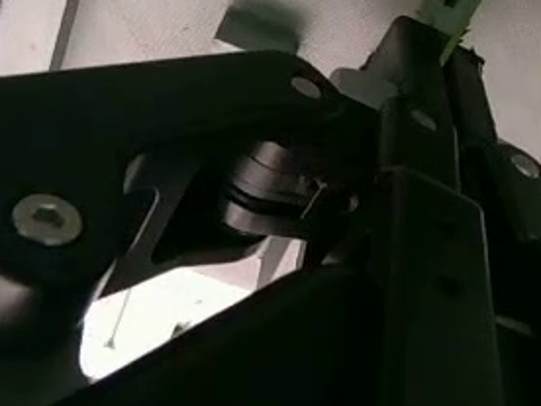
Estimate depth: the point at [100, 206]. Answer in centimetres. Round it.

8cm

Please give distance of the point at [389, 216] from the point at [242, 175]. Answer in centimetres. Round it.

3cm

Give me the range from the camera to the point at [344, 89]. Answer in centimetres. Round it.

13cm

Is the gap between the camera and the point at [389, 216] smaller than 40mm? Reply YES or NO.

NO

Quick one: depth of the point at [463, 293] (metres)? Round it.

0.08m

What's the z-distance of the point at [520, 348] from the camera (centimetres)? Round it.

9cm

